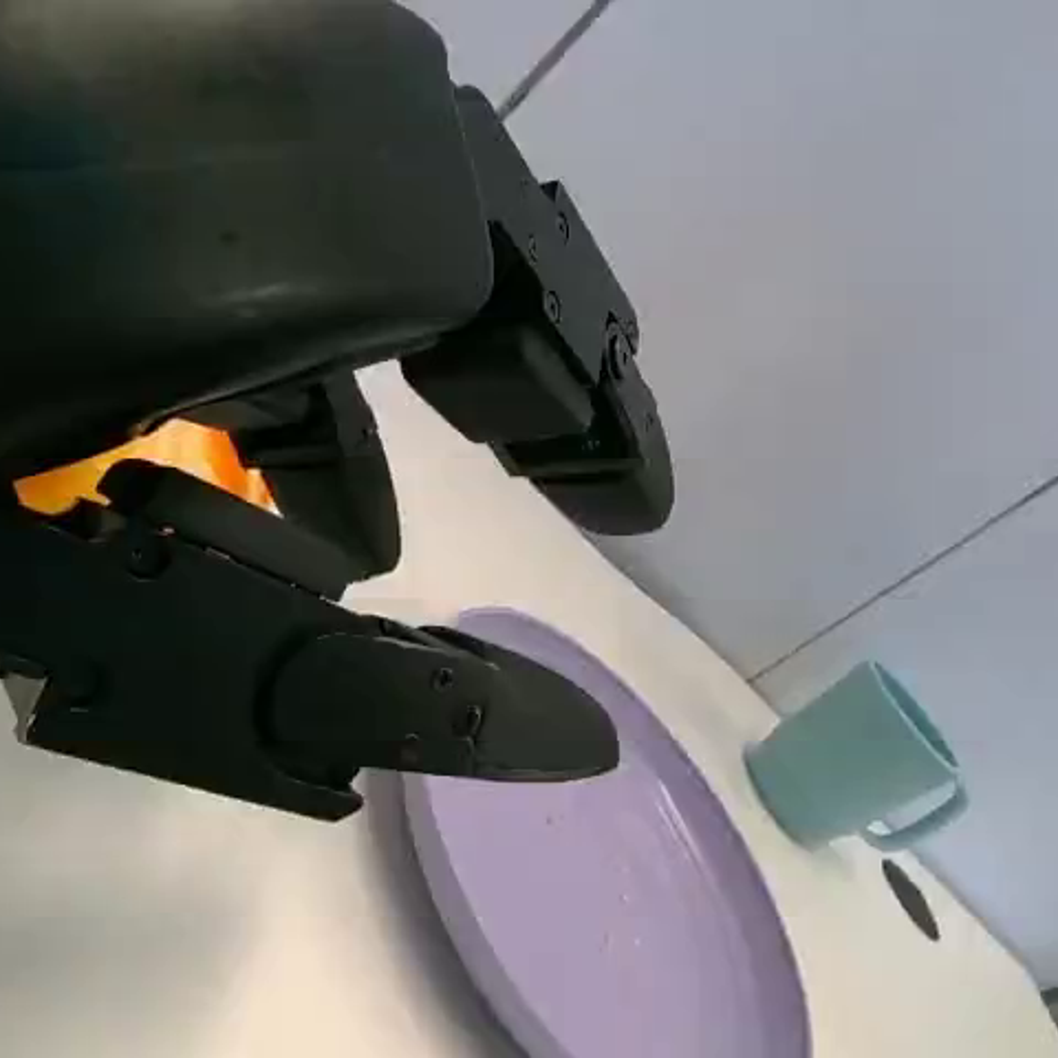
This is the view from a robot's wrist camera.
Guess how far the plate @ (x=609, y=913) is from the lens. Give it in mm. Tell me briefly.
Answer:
The plate @ (x=609, y=913) has a depth from the camera of 311 millimetres.
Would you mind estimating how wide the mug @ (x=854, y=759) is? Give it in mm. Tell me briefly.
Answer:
The width across the mug @ (x=854, y=759) works out to 105 millimetres.
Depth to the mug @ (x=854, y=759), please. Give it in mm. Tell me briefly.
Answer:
The distance between the lens and the mug @ (x=854, y=759) is 467 millimetres.
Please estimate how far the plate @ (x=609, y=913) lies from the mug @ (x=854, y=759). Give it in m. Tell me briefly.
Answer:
The actual distance between the plate @ (x=609, y=913) and the mug @ (x=854, y=759) is close to 0.218 metres.
